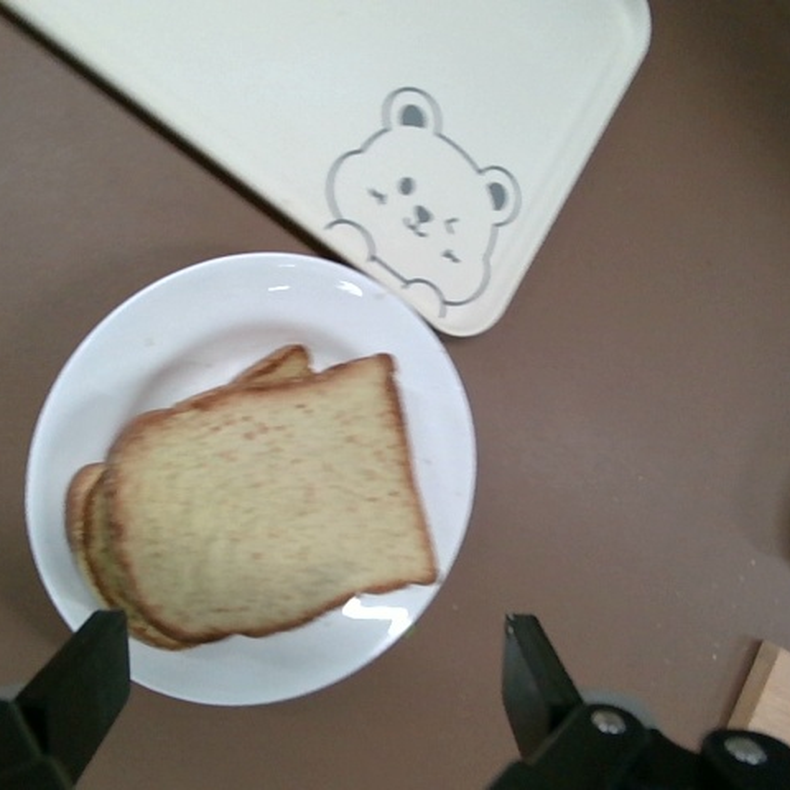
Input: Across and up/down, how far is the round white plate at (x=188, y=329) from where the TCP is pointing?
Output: About 7.3 centimetres to the left and 7.5 centimetres up.
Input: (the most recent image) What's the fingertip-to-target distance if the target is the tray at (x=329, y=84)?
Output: That's about 29.2 centimetres.
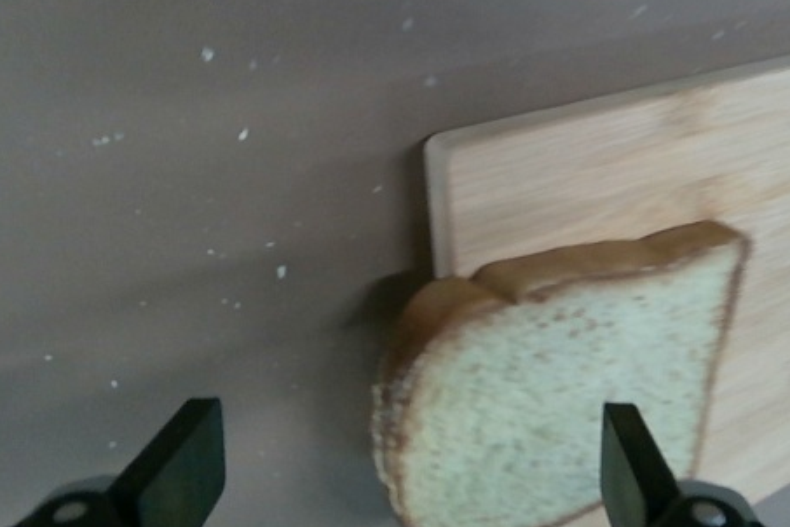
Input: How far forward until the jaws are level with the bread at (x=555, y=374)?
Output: The bread at (x=555, y=374) is 6.2 centimetres ahead.
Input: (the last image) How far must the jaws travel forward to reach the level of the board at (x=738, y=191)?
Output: Approx. 10.9 centimetres.
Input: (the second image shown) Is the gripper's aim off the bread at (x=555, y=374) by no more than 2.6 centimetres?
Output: Nope
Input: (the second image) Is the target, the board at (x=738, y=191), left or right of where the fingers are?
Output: That's right.
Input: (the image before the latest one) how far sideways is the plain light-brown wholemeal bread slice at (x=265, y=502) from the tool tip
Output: Probably 3.3 centimetres to the left.
